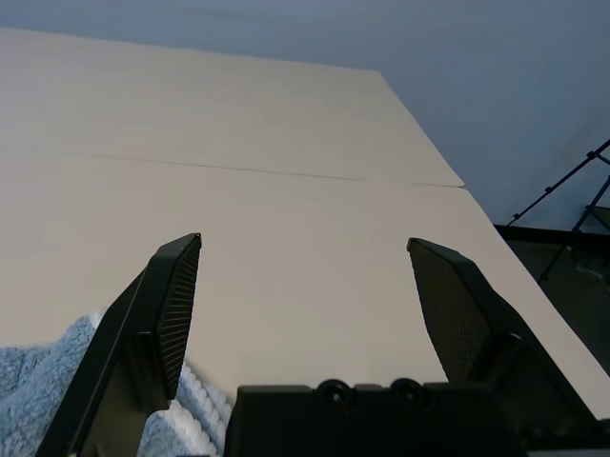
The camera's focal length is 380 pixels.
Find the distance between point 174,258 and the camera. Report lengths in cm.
Roughly 9.9 cm
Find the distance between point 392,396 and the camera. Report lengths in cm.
Roughly 6.5 cm
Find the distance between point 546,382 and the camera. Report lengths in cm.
Roughly 7.5 cm
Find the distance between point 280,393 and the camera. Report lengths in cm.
Roughly 6.5 cm
